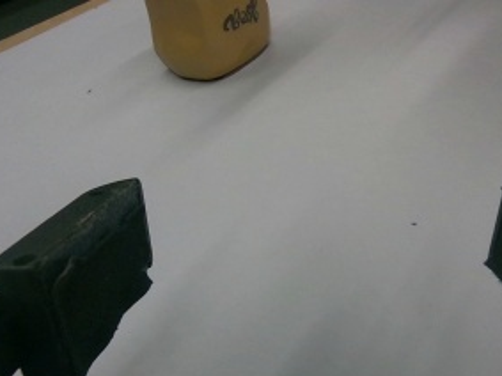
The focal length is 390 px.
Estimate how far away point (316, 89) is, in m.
0.24
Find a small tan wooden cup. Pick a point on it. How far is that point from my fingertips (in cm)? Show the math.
Where the fingertips would meet: pixel (328, 219), depth ≈ 11.2 cm
Small tan wooden cup: pixel (206, 36), depth ≈ 23.9 cm
Forward = object depth - fingertip depth = 23.9 - 11.2 = 12.7 cm
Right of the fingertips ≈ -6.4 cm
Down from the fingertips ≈ -11.2 cm
Total distance = sqrt(forward^2 + right^2 + down^2) = sqrt(12.7^2 + (-6.4)^2 + (-11.2)^2) = 18.1 cm
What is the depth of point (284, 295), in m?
0.15
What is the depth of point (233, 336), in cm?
14.0
